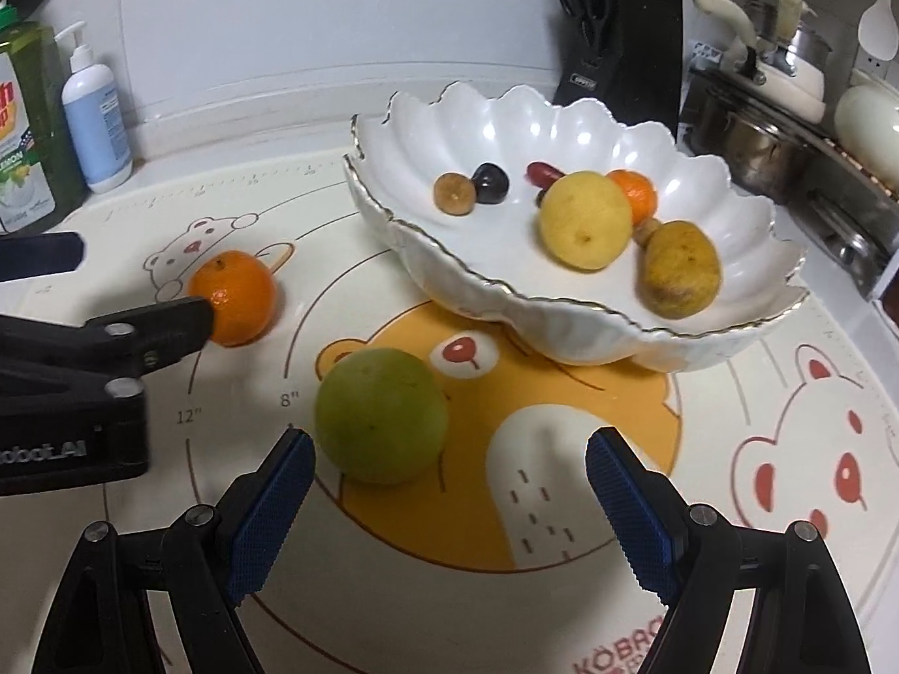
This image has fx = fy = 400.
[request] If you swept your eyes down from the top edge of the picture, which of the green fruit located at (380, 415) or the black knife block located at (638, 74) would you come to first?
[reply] the black knife block
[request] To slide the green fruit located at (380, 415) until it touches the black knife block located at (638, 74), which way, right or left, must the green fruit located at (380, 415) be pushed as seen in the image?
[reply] right
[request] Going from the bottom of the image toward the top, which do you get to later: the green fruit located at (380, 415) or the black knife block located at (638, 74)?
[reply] the black knife block
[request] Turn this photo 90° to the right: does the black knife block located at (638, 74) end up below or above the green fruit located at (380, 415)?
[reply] below
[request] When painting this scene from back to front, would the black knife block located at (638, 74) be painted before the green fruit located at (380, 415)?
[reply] yes
